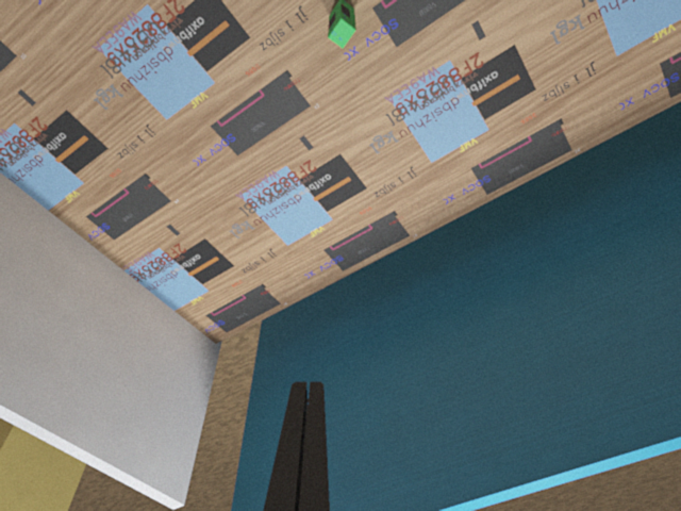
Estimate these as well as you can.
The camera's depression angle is 51°.
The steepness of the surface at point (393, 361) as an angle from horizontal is 90°.
